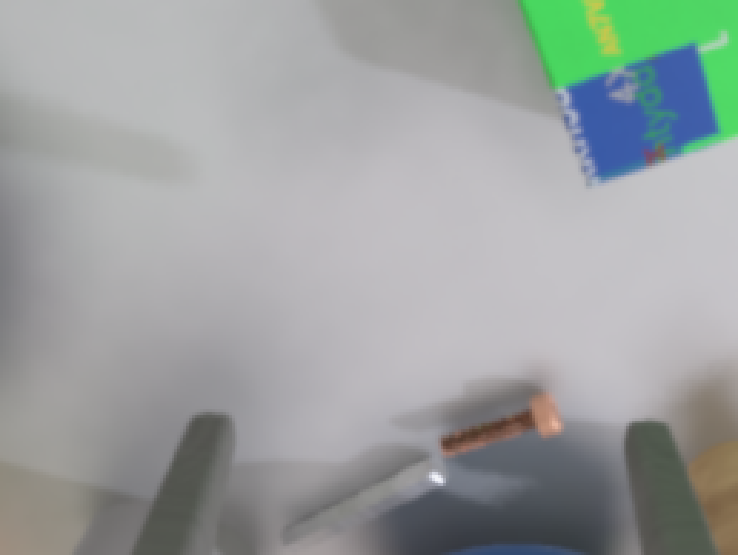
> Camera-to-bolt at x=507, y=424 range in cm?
18.5
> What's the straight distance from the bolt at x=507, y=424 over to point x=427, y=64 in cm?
8.4
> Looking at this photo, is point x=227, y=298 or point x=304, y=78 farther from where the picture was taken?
point x=227, y=298
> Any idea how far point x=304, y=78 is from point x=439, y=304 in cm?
5.5
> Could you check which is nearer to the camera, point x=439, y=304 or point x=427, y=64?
point x=427, y=64
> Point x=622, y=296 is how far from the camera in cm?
16.9
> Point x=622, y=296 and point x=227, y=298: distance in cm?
8.1
